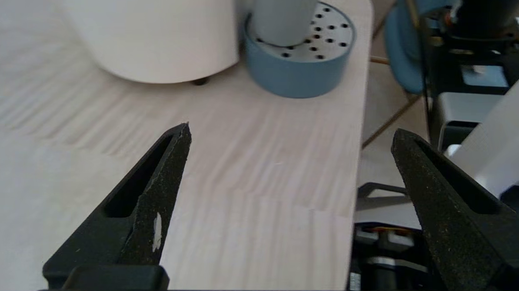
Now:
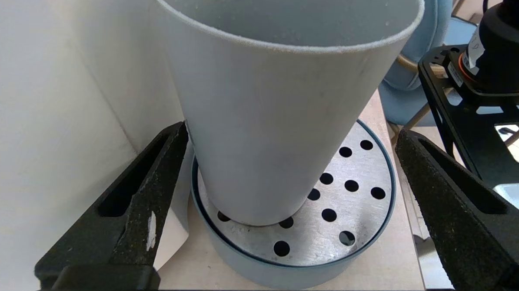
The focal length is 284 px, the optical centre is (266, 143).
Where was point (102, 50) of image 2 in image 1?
out of view
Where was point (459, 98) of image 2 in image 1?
[440, 43]
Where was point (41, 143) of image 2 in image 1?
out of view
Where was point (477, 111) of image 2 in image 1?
[450, 51]
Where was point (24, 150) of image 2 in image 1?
out of view
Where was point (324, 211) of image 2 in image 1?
[311, 47]
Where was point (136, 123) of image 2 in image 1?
out of view
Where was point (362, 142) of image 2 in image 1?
[342, 24]
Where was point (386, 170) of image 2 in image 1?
[351, 36]
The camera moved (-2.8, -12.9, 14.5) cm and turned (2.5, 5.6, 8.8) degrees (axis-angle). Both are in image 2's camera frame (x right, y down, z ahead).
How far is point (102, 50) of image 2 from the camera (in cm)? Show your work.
Match in image 1: out of view, so can't triangulate
Depth ≈ 7.9 cm
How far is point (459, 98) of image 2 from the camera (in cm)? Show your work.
Match in image 1: (440, 43)
Lens distortion: small
Without the rotation = (440, 43) rotated by (-2.5, -5.6, -8.8) degrees = (387, 40)
Disparity in x = 387 − 459 = -72 px
Pixels from centre = 387 − 266 = 121 px
Depth = (focal length × move right − pixels from centre × move ahead) ÷ disparity = (284 × (-2.8) − 121 × 14.5) ÷ (-72) = (-795.2 − 1754.5) ÷ (-72) = -2549.7 ÷ (-72) = 35.4 cm
